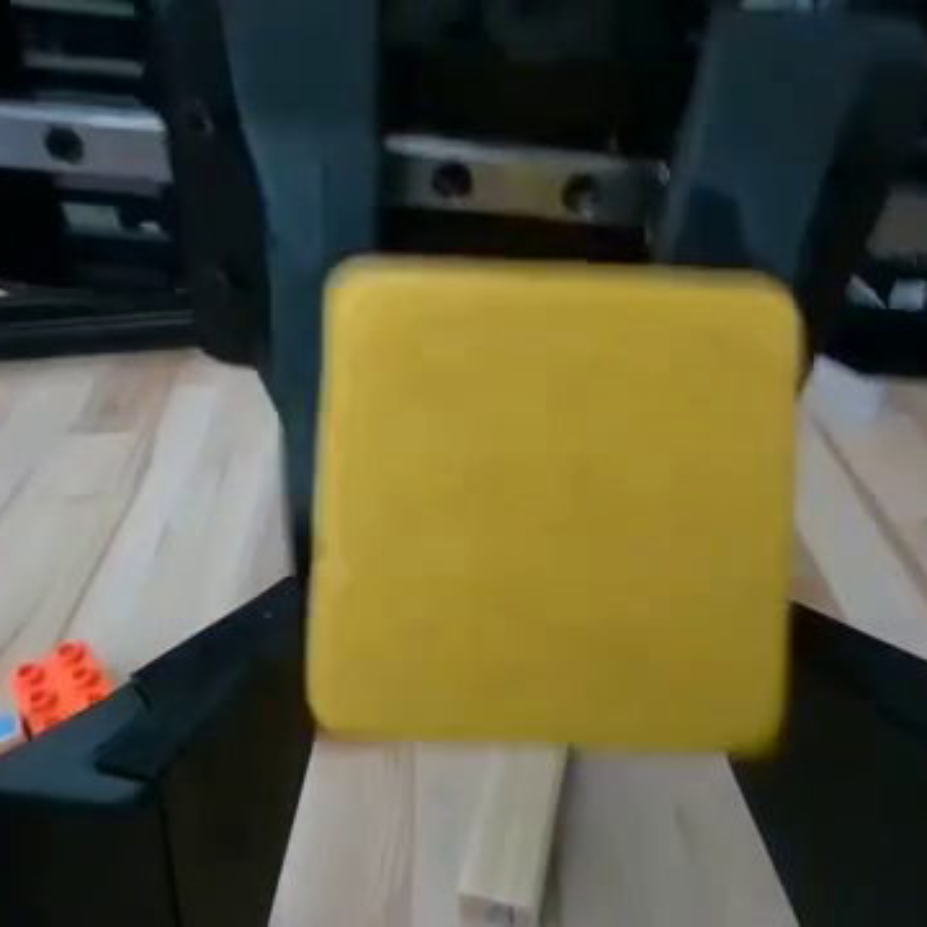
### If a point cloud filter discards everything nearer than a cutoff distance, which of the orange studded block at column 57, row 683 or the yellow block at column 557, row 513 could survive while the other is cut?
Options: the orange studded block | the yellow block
the orange studded block

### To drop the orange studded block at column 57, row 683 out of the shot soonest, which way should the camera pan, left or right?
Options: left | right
right

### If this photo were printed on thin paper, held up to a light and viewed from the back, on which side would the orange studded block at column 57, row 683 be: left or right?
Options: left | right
right

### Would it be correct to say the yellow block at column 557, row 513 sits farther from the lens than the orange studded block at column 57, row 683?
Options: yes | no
no

